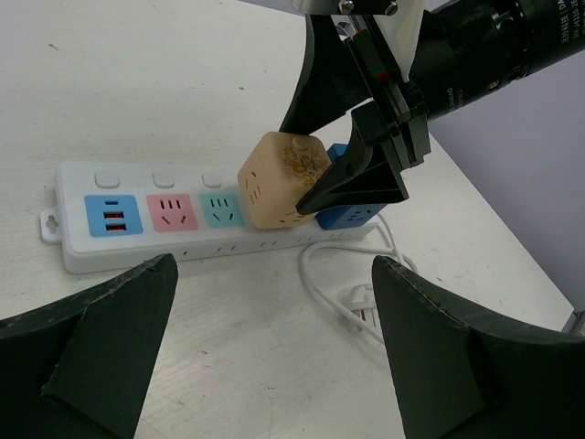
> Is the cube at pixel (282, 180)'s pixel column index in the image lower than the white power strip's?
A. no
B. yes
A
> An instruction says 'move ___ from the cube at pixel (282, 180) to reach the white power strip' in the camera's view. Which word would make it wrong, right or left?
A. right
B. left
A
